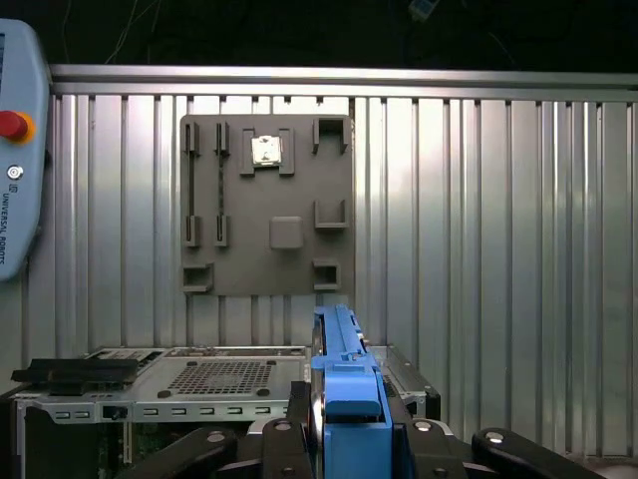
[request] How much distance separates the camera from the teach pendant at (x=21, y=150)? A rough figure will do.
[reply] 44 centimeters
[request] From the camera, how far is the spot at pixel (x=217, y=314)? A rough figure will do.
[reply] 48 centimeters
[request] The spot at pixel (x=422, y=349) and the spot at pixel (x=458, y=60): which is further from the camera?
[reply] the spot at pixel (x=458, y=60)
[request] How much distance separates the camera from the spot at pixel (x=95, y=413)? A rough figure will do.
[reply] 31 centimeters
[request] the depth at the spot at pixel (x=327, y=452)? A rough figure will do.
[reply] 11 centimeters
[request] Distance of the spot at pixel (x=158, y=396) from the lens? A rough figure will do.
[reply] 32 centimeters
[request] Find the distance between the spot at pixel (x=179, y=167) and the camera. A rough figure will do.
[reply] 48 centimeters
